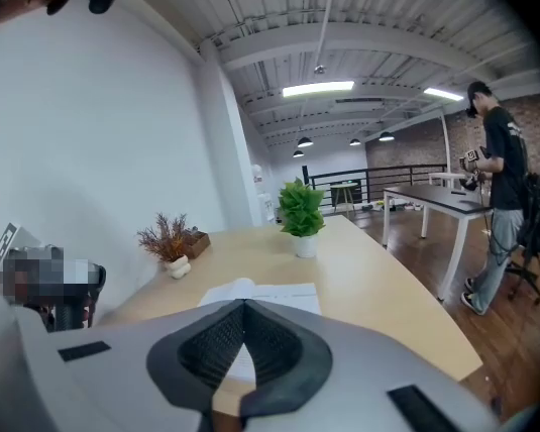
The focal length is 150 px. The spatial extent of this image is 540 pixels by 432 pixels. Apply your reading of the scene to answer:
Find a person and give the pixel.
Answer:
(497, 198)

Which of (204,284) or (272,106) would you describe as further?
(272,106)

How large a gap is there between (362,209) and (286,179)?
2689 mm

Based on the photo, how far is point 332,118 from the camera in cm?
431.9

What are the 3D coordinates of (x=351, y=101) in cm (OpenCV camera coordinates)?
(211.0, -284.0, 319.1)

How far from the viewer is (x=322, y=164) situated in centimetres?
526.0

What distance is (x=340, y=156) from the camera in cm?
522.8

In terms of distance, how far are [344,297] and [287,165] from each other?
5.325 m

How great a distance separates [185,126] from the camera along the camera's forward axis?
39.98 inches

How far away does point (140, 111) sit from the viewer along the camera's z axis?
58.2 centimetres

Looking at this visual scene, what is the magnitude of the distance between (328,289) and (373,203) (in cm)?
397.9

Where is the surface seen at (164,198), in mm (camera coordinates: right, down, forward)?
(-595, -108, 739)

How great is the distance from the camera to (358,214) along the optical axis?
11.073ft

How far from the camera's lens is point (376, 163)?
15.932ft

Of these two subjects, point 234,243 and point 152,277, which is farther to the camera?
point 234,243

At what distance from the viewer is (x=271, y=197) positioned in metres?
2.515

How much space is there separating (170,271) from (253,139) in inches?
164.61

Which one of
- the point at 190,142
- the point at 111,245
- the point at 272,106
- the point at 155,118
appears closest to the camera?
the point at 111,245
